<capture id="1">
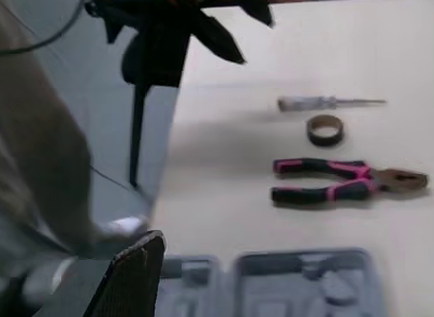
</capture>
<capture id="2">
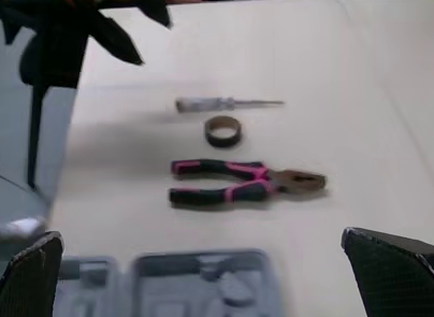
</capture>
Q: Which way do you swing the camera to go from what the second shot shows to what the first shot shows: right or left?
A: Left.
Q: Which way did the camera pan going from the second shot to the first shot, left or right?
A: Left.
